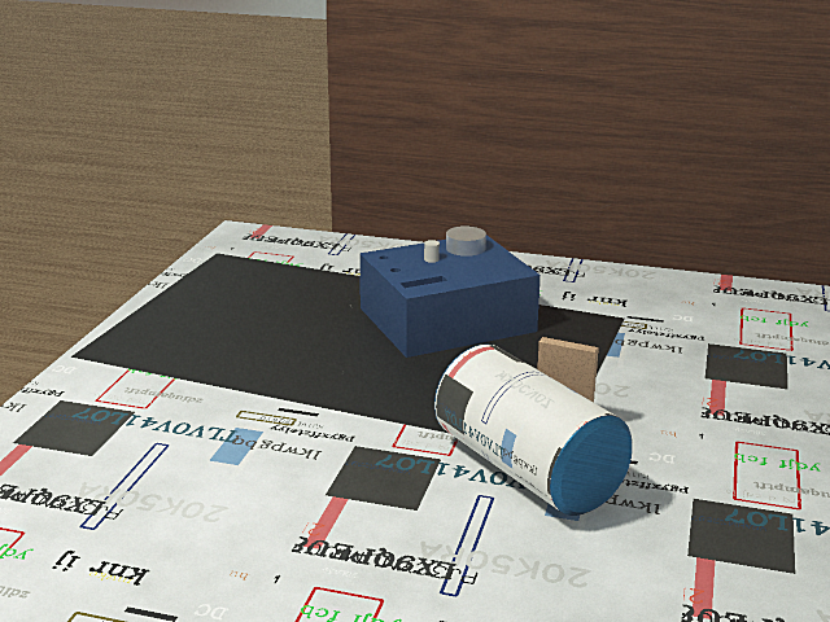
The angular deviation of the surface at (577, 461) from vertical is 0 deg.
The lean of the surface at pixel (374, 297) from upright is 0 deg.
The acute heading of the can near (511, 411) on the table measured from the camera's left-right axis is 54 deg.
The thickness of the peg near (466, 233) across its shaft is 3.3cm.
